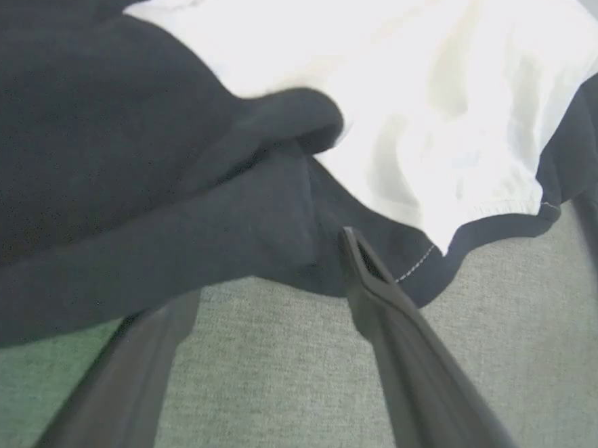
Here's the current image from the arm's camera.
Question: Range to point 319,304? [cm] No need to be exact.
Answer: 14

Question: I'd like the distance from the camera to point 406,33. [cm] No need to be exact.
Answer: 17

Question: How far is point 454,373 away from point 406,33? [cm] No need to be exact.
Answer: 17

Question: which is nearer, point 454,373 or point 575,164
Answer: point 454,373

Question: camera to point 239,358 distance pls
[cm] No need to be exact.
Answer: 12

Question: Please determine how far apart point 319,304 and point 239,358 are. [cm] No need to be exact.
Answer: 4

